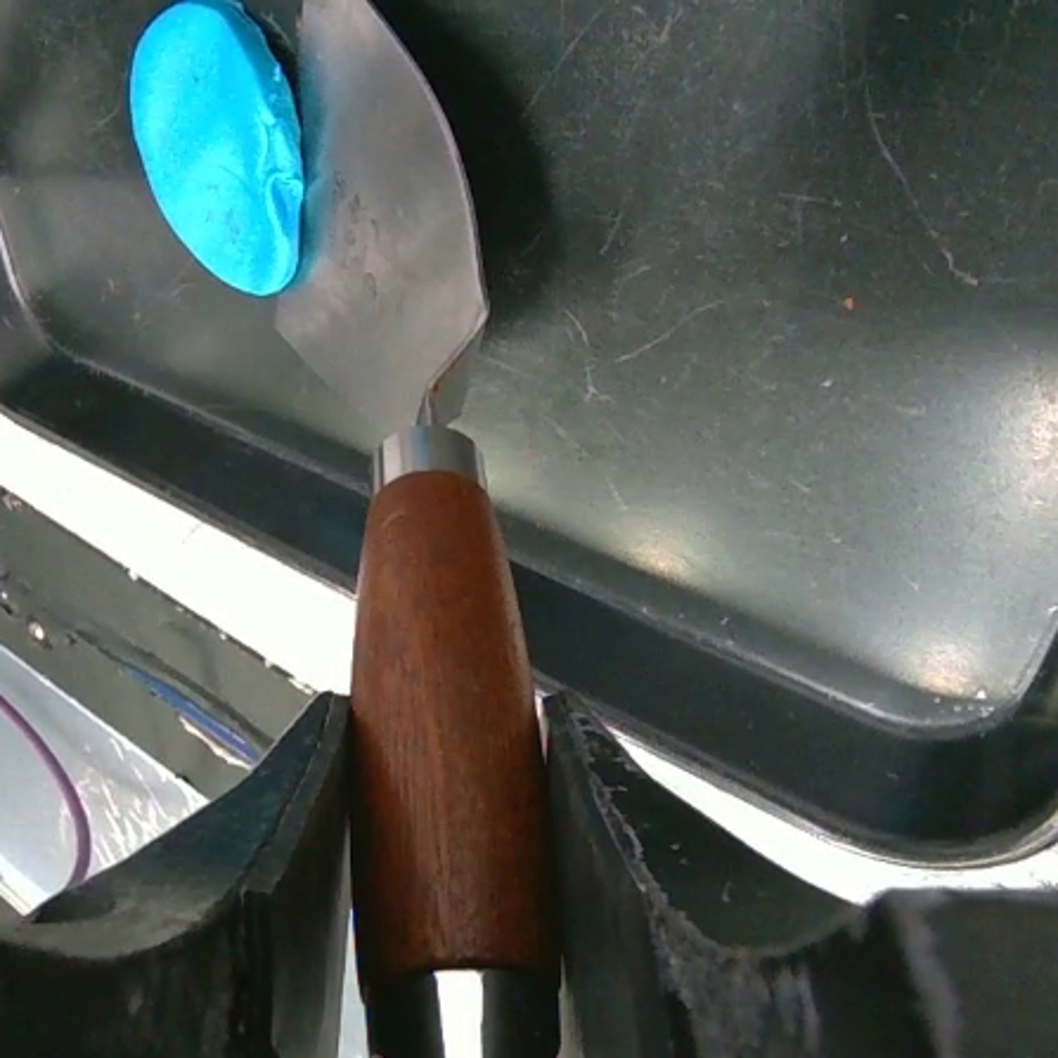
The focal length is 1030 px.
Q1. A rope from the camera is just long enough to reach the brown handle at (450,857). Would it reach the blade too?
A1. no

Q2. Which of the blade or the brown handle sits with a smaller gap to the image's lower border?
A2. the brown handle

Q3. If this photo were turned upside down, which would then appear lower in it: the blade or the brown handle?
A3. the blade

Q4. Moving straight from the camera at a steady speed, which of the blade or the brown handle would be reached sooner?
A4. the brown handle

